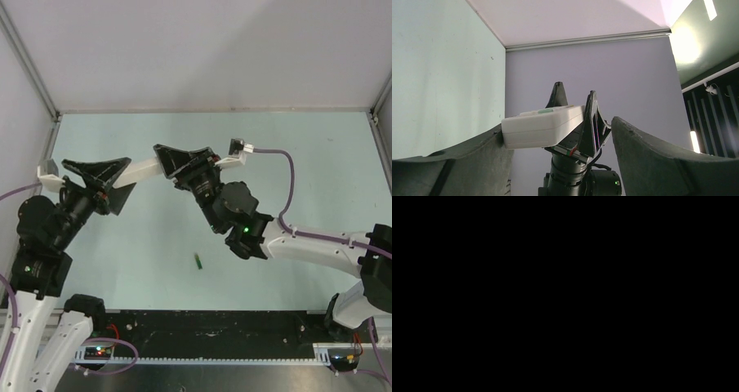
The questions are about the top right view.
How far is the point at <693, 79> away from the remote control at pixel <541, 128> (cm)?
=> 278.0 centimetres.
Now determine: the point at <693, 79> or the remote control at pixel <541, 128>, which is farther from the camera?
=> The point at <693, 79>.
What's the distance from my viewpoint to the point at <565, 144> (cm)?
=> 23.8 centimetres.
